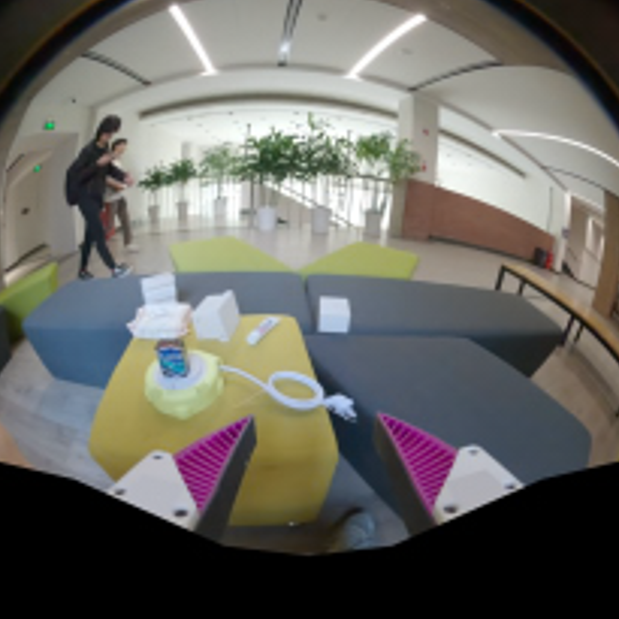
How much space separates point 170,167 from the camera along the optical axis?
471.1cm

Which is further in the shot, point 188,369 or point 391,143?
point 391,143

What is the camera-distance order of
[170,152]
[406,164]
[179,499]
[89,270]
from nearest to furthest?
[179,499] < [89,270] < [406,164] < [170,152]

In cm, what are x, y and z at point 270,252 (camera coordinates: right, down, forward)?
(-46.4, -68.2, 306.2)

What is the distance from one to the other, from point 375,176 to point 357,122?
215.7 cm

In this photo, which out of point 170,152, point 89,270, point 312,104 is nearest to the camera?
point 89,270

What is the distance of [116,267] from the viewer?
234.2 cm

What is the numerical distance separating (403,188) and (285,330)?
15.204ft

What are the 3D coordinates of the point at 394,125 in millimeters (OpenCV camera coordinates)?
(2008, -4402, 4894)

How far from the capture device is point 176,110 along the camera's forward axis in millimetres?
3993

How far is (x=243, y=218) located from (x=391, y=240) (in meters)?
2.947

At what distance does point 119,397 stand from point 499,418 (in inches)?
29.49

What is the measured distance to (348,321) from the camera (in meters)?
0.749

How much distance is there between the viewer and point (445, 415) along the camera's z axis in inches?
17.10

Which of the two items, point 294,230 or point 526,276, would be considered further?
point 294,230

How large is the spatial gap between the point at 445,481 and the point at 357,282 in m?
0.991

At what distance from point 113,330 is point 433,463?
2.889 feet

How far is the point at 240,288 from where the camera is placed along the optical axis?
92.7 centimetres

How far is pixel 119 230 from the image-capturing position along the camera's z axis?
14.011 ft

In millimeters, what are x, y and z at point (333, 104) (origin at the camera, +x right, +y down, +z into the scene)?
(533, -4526, 4457)

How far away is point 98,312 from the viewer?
71.1 cm

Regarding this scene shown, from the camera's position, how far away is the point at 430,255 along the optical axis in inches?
146.55

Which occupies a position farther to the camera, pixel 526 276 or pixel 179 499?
pixel 526 276
